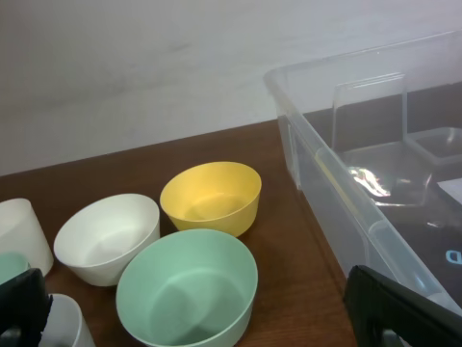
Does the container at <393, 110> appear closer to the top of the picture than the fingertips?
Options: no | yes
yes

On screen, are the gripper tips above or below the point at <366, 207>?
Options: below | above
below

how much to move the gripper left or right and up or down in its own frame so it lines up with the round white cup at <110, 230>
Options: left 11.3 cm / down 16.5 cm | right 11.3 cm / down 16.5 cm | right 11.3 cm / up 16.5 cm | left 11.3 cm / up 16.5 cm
left 11.3 cm / down 16.5 cm

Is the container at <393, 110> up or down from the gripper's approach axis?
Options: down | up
down

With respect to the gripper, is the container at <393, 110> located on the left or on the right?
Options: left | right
right

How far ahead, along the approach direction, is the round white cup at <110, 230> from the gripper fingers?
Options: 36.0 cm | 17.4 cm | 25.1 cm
25.1 cm

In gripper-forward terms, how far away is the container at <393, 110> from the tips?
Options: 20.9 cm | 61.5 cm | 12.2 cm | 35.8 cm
35.8 cm

